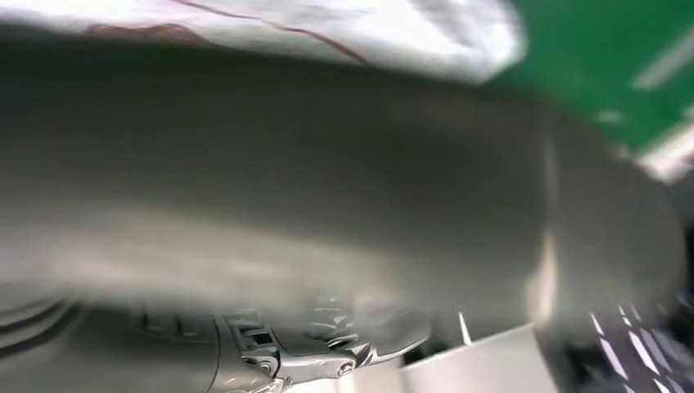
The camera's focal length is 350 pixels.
how about the surface at [527, 75], is it farther than 670 mm from the camera
Yes or no? No
